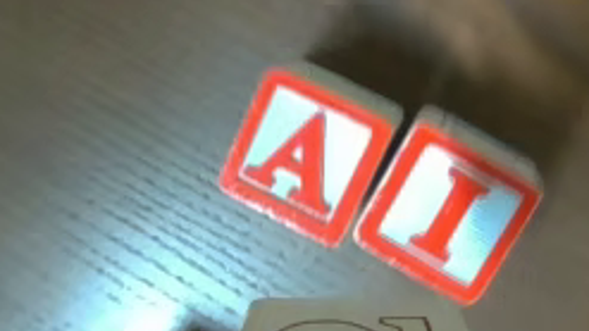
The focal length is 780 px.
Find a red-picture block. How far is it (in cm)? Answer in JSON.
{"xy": [456, 196], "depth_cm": 15.8}
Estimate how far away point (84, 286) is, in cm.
20.8
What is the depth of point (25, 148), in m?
0.205
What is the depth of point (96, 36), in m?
0.198
